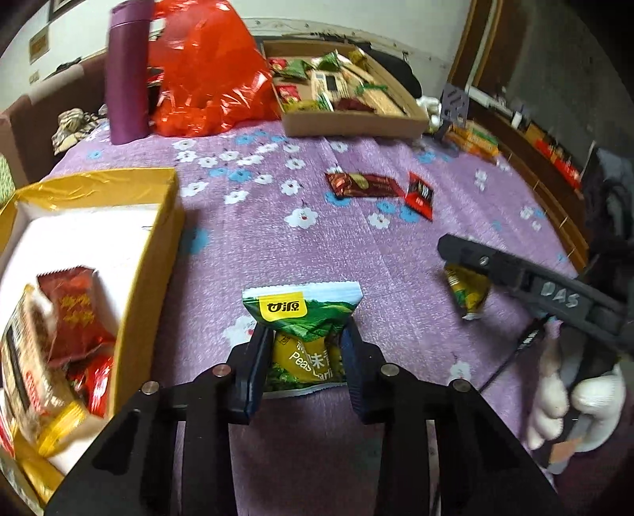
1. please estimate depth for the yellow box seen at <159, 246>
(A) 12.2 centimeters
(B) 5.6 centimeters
A
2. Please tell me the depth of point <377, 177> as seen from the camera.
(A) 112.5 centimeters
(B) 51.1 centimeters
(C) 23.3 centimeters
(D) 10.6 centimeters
C
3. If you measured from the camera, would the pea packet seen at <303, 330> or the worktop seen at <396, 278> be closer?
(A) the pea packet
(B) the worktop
A
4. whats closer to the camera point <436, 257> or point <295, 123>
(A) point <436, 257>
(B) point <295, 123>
A
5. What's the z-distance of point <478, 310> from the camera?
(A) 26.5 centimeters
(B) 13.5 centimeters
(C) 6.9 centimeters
B
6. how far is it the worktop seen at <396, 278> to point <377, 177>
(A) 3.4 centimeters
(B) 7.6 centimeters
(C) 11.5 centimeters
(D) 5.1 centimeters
C
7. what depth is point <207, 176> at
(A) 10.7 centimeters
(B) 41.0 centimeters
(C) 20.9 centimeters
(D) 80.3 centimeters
C
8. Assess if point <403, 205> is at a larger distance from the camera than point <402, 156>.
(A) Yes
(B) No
B
